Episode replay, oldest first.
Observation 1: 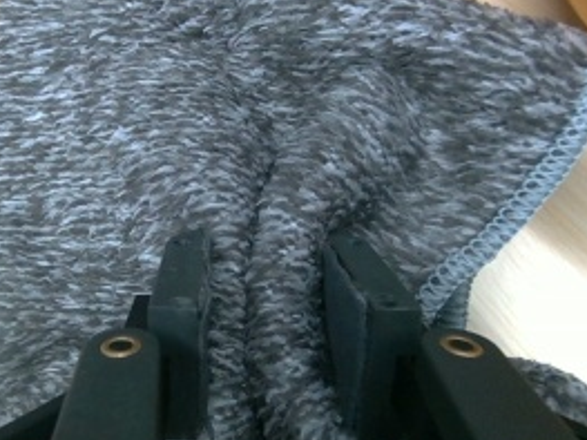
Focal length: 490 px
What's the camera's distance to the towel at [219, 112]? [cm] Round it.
12

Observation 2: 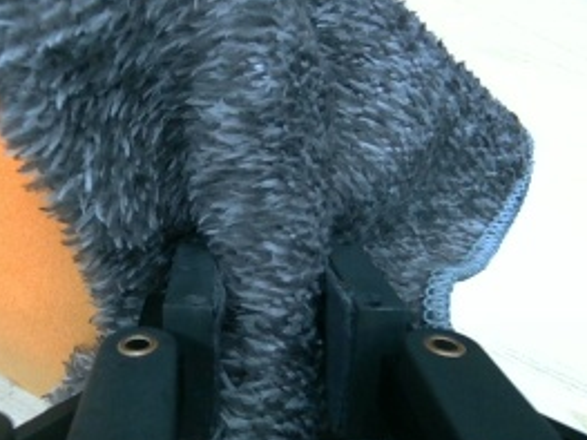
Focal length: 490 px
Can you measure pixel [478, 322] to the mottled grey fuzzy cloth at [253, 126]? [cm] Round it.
16

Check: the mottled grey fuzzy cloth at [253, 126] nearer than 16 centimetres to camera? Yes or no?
yes

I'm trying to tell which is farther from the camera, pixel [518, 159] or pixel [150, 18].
pixel [518, 159]

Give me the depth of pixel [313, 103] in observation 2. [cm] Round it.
9

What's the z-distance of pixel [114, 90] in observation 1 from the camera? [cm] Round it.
12

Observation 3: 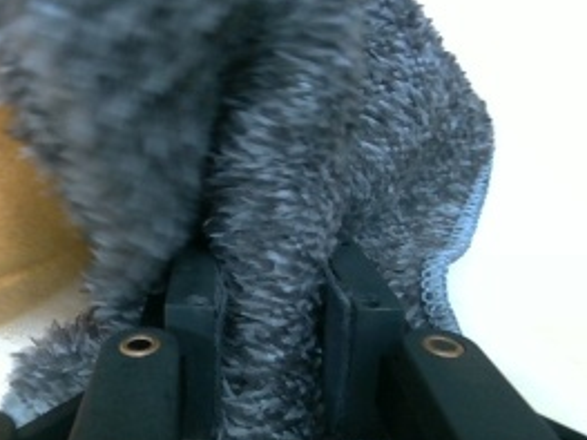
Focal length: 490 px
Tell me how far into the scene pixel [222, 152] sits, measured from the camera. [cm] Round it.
8

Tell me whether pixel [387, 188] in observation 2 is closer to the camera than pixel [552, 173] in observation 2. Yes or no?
yes

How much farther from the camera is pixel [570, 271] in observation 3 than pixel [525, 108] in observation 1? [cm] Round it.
6

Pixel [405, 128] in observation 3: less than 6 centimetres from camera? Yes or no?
no

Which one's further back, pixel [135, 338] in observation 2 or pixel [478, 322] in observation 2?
pixel [478, 322] in observation 2

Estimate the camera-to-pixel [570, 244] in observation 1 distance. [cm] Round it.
14

